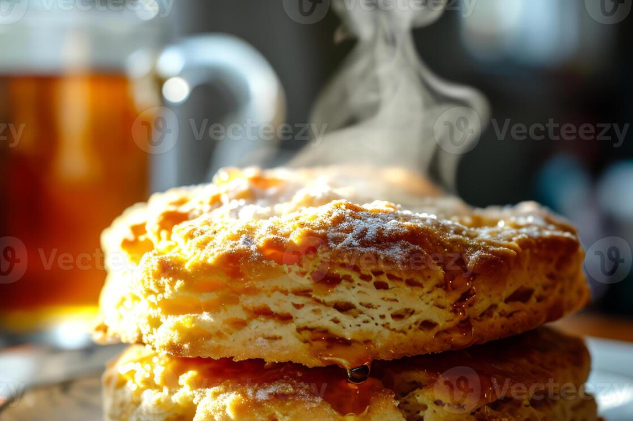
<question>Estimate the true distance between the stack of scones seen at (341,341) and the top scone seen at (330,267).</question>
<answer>1 cm.</answer>
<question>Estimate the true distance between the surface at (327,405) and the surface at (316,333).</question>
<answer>1 cm.</answer>
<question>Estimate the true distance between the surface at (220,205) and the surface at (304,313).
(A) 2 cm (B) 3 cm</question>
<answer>(B)</answer>
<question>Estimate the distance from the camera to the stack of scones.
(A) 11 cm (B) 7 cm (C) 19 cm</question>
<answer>(C)</answer>
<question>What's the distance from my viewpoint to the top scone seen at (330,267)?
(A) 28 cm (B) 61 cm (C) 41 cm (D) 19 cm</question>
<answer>(D)</answer>
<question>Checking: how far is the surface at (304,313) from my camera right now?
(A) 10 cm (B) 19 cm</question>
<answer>(B)</answer>
